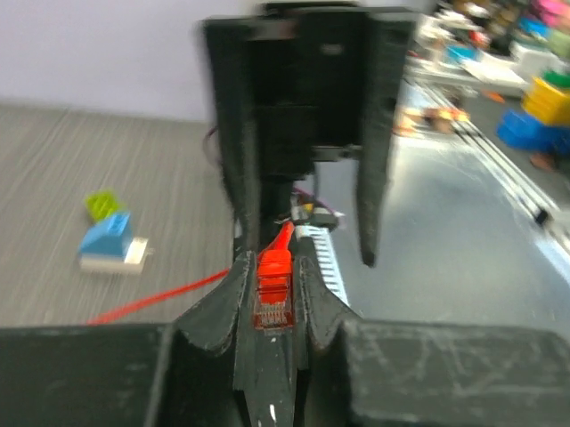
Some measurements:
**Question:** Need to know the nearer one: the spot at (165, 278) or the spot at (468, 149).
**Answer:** The spot at (165, 278).

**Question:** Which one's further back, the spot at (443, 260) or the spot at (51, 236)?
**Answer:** The spot at (443, 260).

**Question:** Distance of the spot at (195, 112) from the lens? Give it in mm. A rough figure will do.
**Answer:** Approx. 755 mm.

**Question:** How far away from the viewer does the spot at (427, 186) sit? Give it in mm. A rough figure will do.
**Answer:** Approx. 682 mm.

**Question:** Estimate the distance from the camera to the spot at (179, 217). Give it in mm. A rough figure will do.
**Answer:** Approx. 503 mm.

